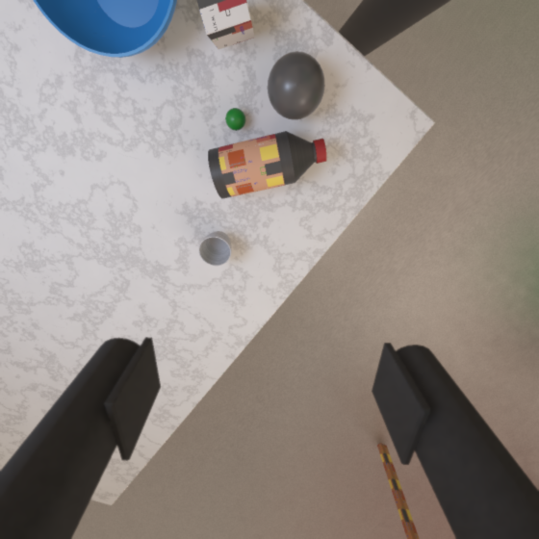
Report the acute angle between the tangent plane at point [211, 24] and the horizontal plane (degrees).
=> 0
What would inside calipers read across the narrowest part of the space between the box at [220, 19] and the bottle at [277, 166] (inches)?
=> 4.2
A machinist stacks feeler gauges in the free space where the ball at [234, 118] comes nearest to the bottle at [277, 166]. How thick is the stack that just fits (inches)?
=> 0.7
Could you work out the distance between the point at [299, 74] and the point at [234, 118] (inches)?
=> 3.9
